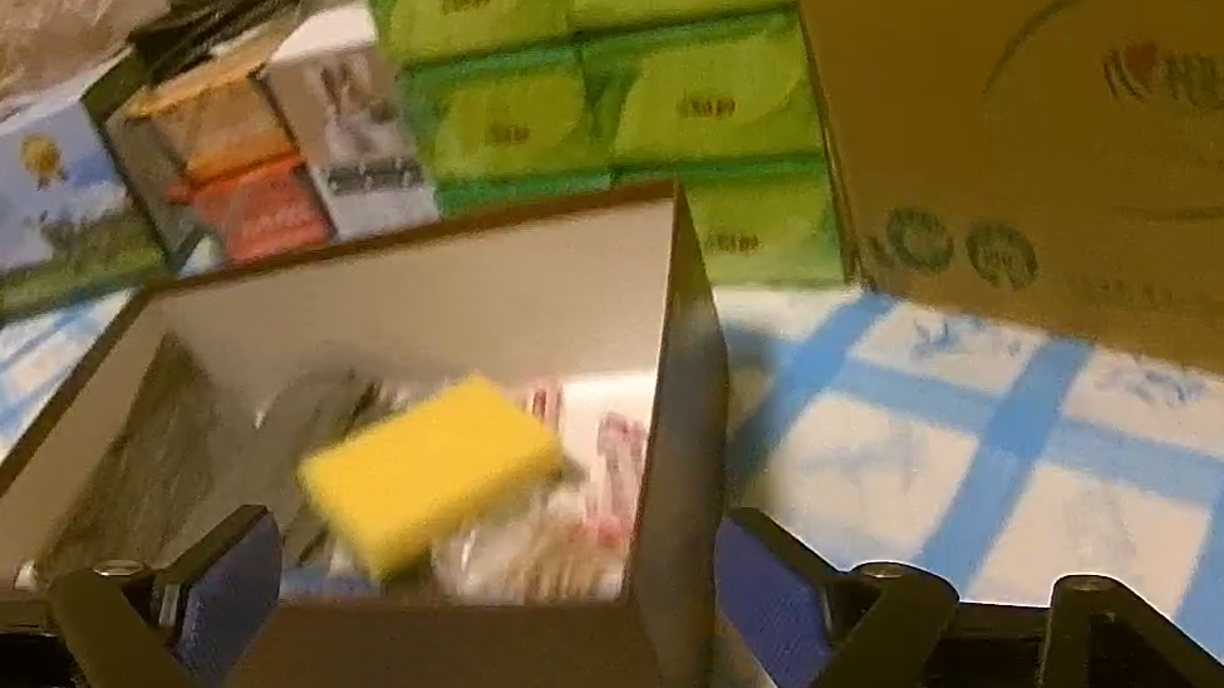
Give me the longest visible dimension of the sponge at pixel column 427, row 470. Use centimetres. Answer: 11.0 centimetres
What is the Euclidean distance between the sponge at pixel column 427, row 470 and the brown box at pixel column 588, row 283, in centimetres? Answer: 12.8 centimetres
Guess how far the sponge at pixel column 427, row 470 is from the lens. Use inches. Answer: 17.3 inches
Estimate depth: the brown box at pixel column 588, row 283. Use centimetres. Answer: 48.5 centimetres
